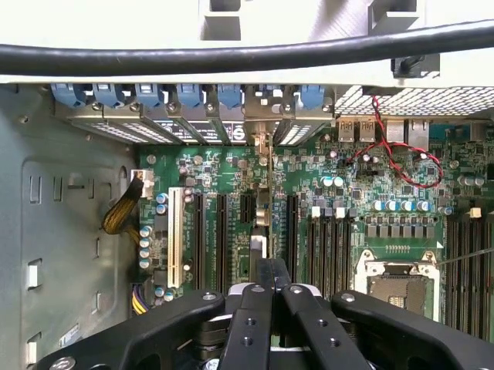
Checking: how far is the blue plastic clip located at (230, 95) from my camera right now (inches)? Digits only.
6
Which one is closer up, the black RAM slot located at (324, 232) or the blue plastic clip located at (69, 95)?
blue plastic clip
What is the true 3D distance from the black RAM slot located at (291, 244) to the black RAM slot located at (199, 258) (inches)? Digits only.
3
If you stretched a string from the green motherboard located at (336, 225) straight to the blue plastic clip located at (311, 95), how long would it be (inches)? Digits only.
6
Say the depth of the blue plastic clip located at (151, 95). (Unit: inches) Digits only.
6
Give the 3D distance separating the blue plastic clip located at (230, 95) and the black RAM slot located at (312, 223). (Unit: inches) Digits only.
6
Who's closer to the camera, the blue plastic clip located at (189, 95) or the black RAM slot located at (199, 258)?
blue plastic clip
